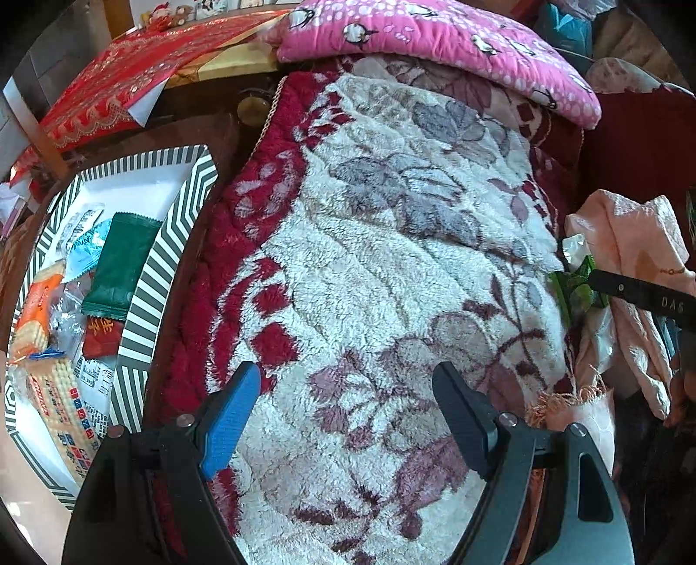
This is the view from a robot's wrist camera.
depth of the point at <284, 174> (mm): 232
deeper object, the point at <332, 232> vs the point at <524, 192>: point at <524, 192>
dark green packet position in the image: <119, 265>
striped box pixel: <144, 299>
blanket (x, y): <391, 260>
